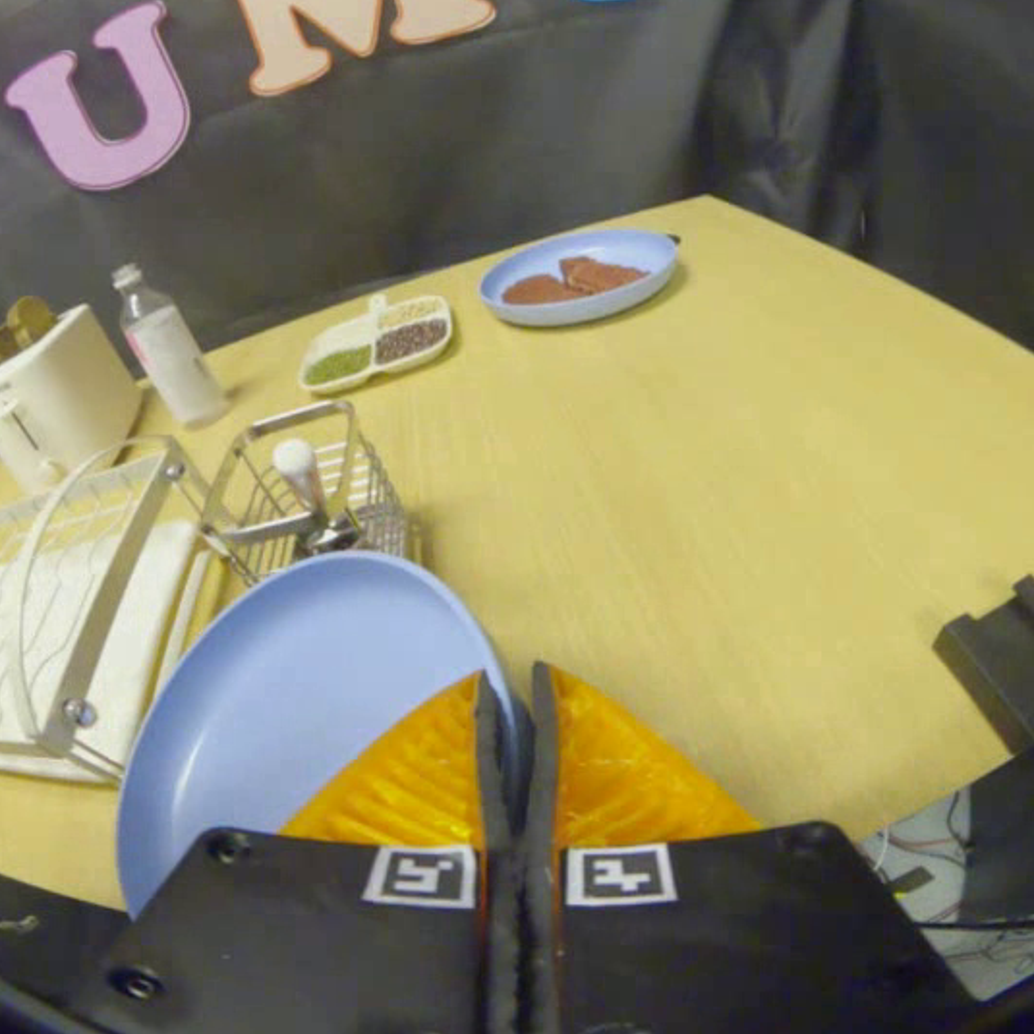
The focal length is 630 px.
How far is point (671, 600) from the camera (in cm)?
29.5
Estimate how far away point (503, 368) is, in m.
0.520
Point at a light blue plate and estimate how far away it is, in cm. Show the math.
Pixel: (619, 246)
Endpoints: (481, 297), (676, 257)
Size in the image = √((676 − 481)² + (297 − 257)²) = 199 px
Physical size ≈ 20.1 cm
Distance = focal length × physical size ÷ size in the image = 630 × 20.1 ÷ 199 = 63.6 cm
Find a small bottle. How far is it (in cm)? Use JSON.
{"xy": [155, 323], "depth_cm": 51.5}
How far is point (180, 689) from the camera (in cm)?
20.7
